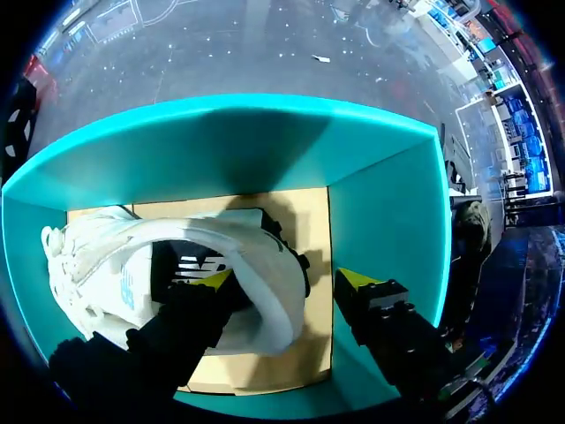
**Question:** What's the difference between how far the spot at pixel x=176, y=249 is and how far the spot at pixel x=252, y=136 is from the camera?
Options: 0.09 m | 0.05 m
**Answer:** 0.05 m

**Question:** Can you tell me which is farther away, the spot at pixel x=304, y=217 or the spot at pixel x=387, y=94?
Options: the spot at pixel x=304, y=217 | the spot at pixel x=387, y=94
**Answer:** the spot at pixel x=387, y=94

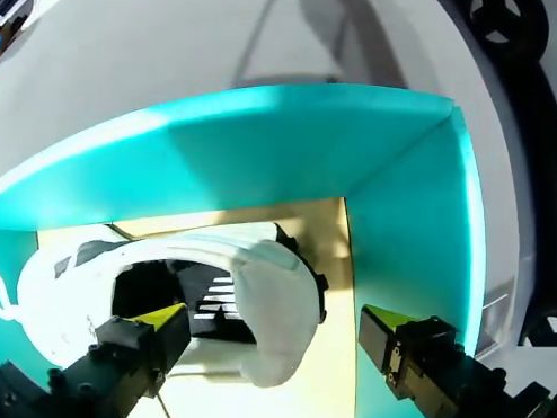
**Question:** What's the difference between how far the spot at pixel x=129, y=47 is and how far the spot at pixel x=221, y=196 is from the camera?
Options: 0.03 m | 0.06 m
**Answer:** 0.06 m

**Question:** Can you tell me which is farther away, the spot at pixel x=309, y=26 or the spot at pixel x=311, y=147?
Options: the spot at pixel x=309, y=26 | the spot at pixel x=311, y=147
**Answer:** the spot at pixel x=309, y=26

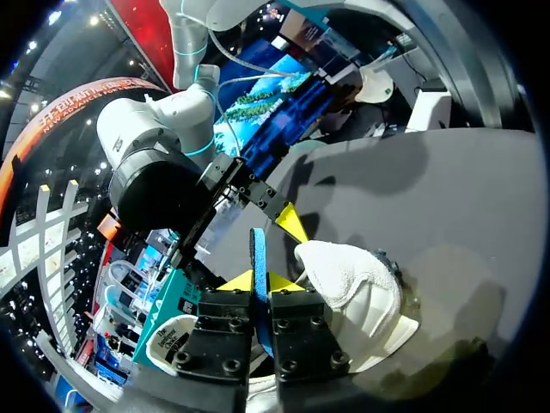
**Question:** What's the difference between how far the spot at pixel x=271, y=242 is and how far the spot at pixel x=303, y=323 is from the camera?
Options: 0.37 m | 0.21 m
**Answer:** 0.37 m

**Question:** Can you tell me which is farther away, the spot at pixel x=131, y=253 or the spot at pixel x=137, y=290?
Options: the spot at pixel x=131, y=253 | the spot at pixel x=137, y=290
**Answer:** the spot at pixel x=131, y=253

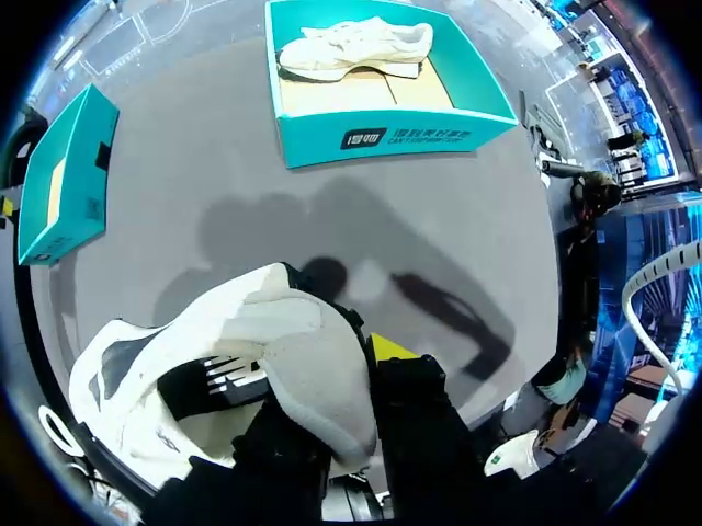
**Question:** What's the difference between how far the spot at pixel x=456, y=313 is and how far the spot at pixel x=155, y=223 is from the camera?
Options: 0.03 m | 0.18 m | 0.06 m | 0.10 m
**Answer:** 0.10 m

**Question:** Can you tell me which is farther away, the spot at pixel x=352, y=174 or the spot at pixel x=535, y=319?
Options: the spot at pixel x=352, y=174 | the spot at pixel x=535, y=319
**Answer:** the spot at pixel x=535, y=319

